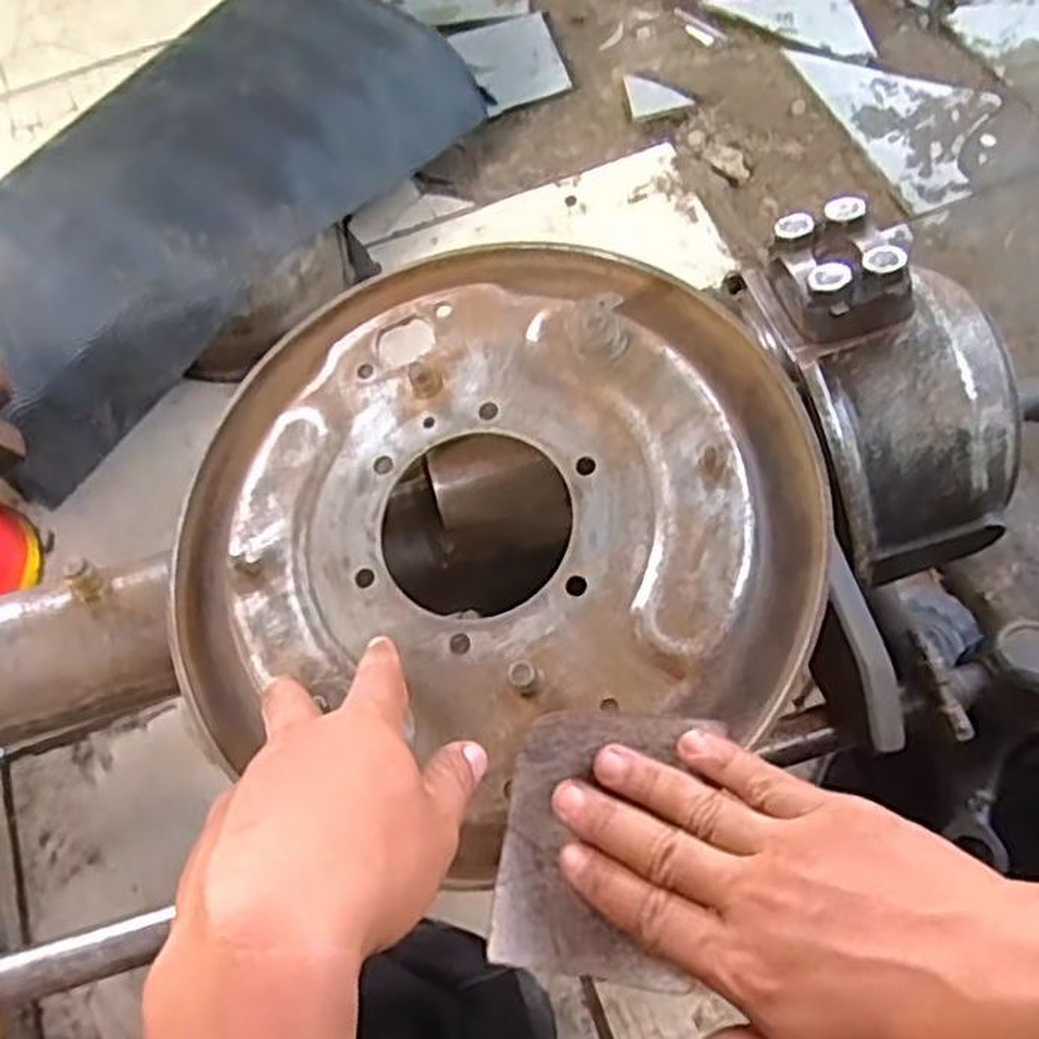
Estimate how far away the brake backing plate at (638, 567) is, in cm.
41.4
